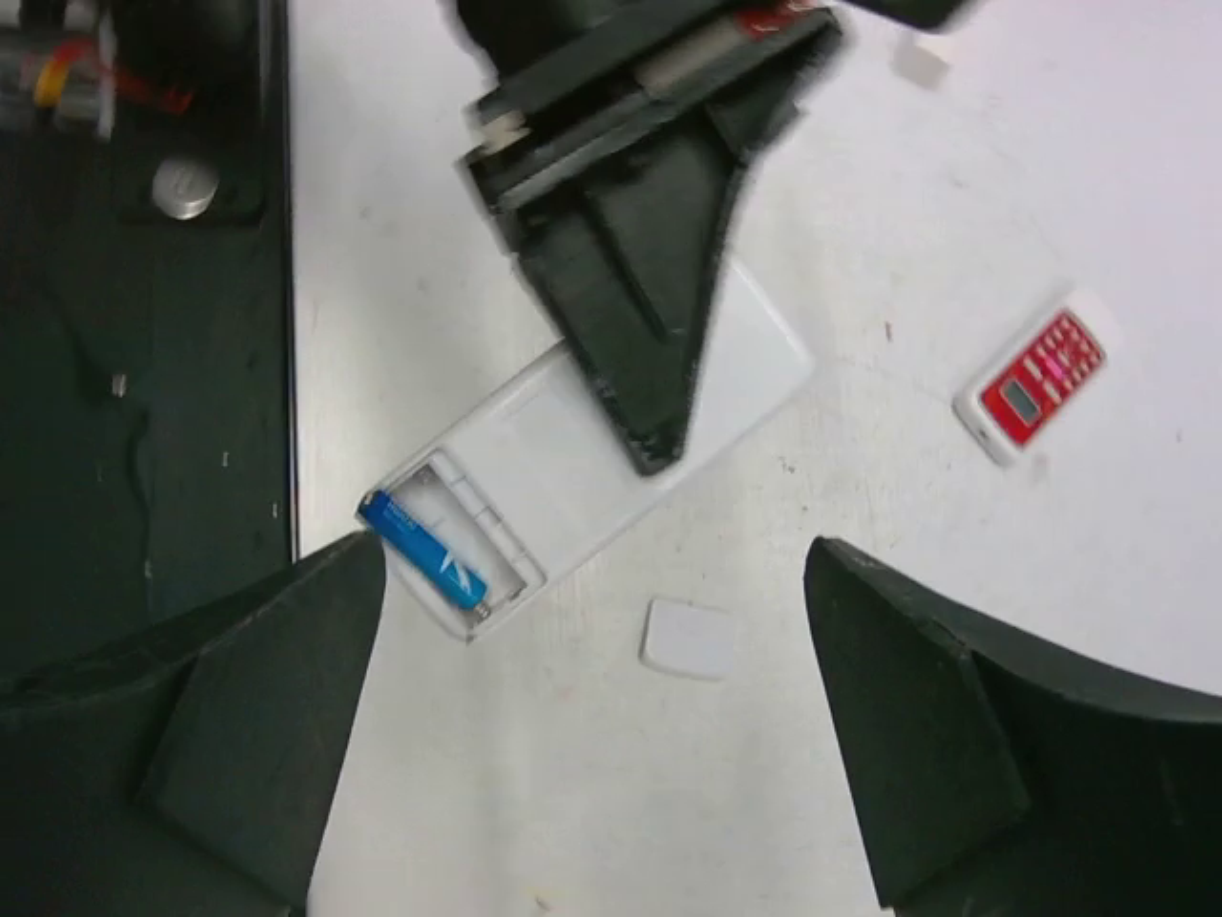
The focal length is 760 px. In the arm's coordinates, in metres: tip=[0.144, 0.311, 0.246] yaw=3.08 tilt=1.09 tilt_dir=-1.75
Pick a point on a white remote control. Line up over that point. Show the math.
White remote control: pixel (573, 474)
Going straight down, the gripper lands at: (547, 568)
Gap right in the picture: about 0.005 m
Gap up in the picture: about 0.025 m
Picture right, in the arm's axes = (cos(yaw), sin(yaw)) = (cos(3.08), sin(3.08)) = (-0.998, 0.062)
Picture up, in the arm's axes = (-sin(yaw), cos(yaw)) = (-0.062, -0.998)
Move = gap right * picture right + gap up * picture up = 0.005 * (-0.998, 0.062) + 0.025 * (-0.062, -0.998) = (-0.007, -0.025) m
New position = tip + move = (0.144, 0.311) + (-0.007, -0.025) = (0.137, 0.286) m
Length of the move = sqrt((-0.007)^2 + (-0.025)^2) = 0.026 m
Lined up to begin with (within 0.02 m)? 0.026 >= 0.02, so no
